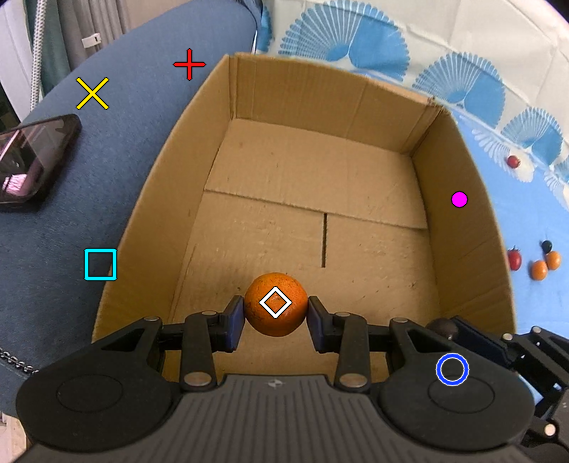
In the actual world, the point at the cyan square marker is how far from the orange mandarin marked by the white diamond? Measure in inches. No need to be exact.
Approximately 5in

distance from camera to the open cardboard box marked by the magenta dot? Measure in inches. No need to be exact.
Approximately 9in

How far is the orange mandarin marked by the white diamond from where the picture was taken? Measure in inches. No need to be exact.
Approximately 5in

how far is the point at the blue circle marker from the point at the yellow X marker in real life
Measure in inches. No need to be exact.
Approximately 12in

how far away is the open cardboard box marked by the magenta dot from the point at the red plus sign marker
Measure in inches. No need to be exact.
Approximately 13in

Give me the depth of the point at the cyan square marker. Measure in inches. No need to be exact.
Approximately 6in

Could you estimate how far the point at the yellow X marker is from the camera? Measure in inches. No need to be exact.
Approximately 7in

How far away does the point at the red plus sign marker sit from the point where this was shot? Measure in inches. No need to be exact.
Approximately 9in

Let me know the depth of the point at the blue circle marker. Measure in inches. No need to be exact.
Approximately 2in

